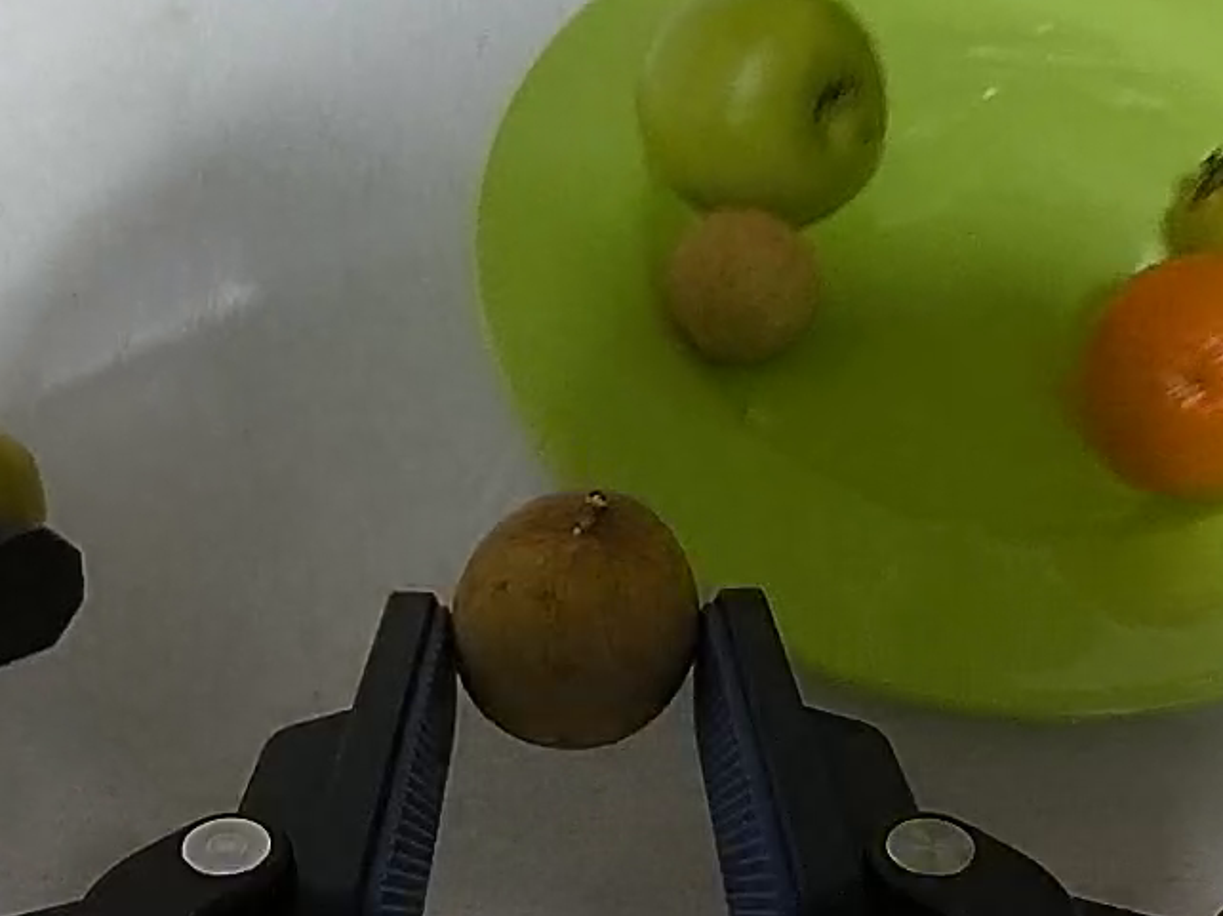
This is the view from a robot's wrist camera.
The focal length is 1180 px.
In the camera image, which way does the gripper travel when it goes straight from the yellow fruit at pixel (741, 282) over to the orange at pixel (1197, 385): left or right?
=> right
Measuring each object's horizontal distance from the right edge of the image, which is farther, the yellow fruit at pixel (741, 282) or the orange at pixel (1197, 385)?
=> the yellow fruit
